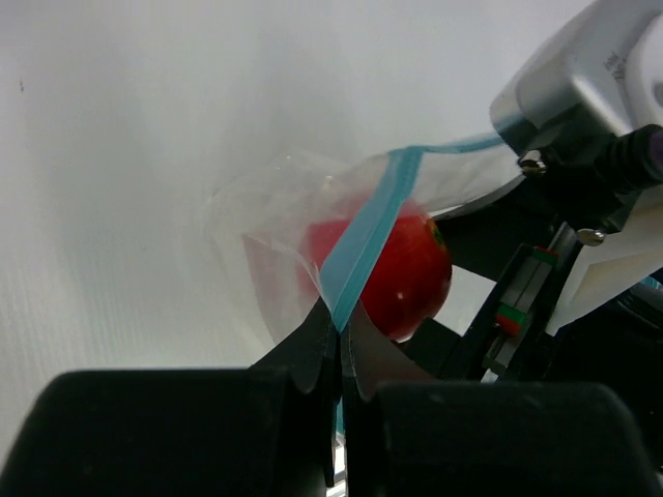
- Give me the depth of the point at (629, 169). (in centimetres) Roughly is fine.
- 7 cm
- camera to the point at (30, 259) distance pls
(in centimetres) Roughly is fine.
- 24 cm
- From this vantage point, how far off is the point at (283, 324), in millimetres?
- 317 mm
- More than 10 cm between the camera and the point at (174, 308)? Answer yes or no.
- yes
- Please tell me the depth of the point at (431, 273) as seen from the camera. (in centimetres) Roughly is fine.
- 19 cm
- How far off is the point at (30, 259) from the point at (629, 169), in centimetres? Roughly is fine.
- 29 cm
